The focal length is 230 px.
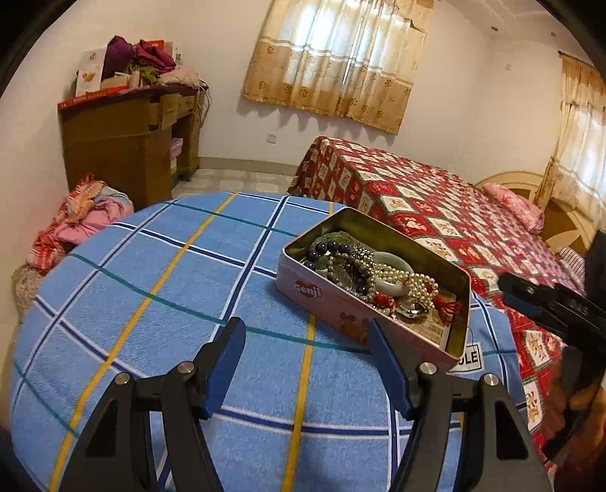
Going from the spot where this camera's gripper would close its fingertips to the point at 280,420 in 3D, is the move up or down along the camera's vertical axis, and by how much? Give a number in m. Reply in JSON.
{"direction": "down", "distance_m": 0.080}

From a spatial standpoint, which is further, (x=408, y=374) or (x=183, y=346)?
(x=183, y=346)

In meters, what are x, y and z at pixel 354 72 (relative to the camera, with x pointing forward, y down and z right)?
(1.506, -1.644, 0.424)

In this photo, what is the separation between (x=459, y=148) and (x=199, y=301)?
301.0 cm

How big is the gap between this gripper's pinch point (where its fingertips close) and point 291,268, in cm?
8.9

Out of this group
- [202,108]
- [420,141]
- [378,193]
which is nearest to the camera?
[378,193]

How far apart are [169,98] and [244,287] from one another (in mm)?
1070

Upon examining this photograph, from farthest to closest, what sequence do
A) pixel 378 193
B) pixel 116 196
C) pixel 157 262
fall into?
pixel 116 196 > pixel 378 193 > pixel 157 262

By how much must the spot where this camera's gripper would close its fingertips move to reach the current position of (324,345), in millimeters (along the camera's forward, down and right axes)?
(69, 41, 17)

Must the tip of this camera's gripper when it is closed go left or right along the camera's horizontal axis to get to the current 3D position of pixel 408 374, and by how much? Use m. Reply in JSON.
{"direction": "right", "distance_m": 0.037}

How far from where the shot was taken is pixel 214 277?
0.23 metres

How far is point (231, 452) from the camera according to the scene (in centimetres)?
11.0

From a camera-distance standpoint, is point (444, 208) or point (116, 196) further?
point (116, 196)

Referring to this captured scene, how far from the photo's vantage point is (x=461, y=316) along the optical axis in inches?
8.45

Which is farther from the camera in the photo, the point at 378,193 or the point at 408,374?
the point at 378,193

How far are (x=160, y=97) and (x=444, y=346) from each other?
1.18 m

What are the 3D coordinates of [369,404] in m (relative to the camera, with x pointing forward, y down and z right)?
(0.160, 0.118, 0.053)

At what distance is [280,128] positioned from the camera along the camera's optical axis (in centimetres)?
186.0

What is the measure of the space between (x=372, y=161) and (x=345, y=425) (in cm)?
96.2

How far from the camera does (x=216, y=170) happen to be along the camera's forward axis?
1.93m

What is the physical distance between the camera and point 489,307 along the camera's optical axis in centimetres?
24.7

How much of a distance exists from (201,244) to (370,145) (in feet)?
7.46

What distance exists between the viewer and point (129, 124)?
0.66 meters

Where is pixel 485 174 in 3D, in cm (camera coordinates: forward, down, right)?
(180.9, -92.2, 192.3)

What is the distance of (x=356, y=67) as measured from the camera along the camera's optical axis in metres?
1.47

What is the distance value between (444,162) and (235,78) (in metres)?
2.38

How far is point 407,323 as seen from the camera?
0.765 ft
